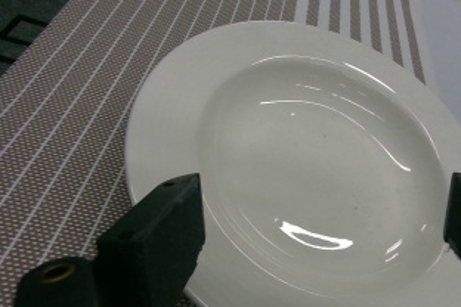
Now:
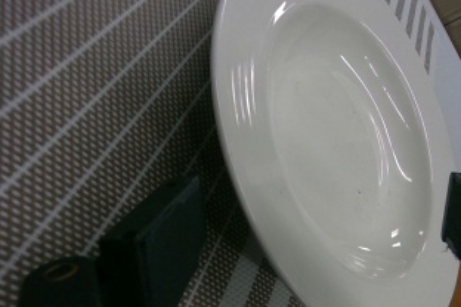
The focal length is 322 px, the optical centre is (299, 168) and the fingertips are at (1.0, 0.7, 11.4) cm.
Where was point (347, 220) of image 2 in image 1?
[352, 240]
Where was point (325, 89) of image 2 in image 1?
[284, 132]
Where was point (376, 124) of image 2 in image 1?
[355, 131]
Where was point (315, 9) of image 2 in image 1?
[239, 74]
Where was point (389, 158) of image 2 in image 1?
[384, 157]
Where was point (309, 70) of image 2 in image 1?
[259, 126]
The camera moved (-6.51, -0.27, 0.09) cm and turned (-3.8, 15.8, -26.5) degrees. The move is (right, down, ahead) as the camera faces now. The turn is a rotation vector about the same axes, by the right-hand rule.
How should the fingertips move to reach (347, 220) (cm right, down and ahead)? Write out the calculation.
Same point in image 1: (352, 240)
Lens distortion: small
With the camera's turn undone = (352, 240) rotated by (3.8, -15.8, 26.5) degrees = (233, 215)
Disparity in x = 233 - 347 = -114 px
Pixels from centre = 233 - 299 = -66 px
Depth = (focal length * move right - pixels from centre * move ahead) / disparity = (322 * (-6.51) - (-66) * 0.09) / (-114) = (-2096.22 - (-5.94)) / (-114) = -2090.28 / (-114) = 18.3 cm
Right of the camera = (x - centre x) * depth / focal length = (347 - 299) * 18.3 / 322 = 2.7 cm
Down from the camera = (y - centre y) * depth / focal length = (220 - 168) * 18.3 / 322 = 3.0 cm
Offset = (right, down, depth) - fingertips = (2.7, 3.0, 18.3) - (1.0, 0.7, 11.4) = (1.7, 2.3, 6.9) cm
Would the fingertips close on that exact spot? no
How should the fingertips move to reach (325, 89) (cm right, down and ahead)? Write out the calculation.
Same point in image 1: (284, 132)
Lens distortion: small
With the camera's turn undone = (284, 132) rotated by (3.8, -15.8, 26.5) degrees = (218, 85)
Disparity in x = 218 - 325 = -107 px
Pixels from centre = 218 - 299 = -81 px
Depth = (focal length * move right - pixels from centre * move ahead) / disparity = (322 * (-6.51) - (-81) * 0.09) / (-107) = (-2096.22 - (-7.29)) / (-107) = -2088.93 / (-107) = 19.5 cm
Right of the camera = (x - centre x) * depth / focal length = (325 - 299) * 19.5 / 322 = 1.6 cm
Down from the camera = (y - centre y) * depth / focal length = (89 - 168) * 19.5 / 322 = -4.8 cm
Offset = (right, down, depth) - fingertips = (1.6, -4.8, 19.5) - (1.0, 0.7, 11.4) = (0.6, -5.5, 8.1) cm
Would the fingertips close on that exact spot? no
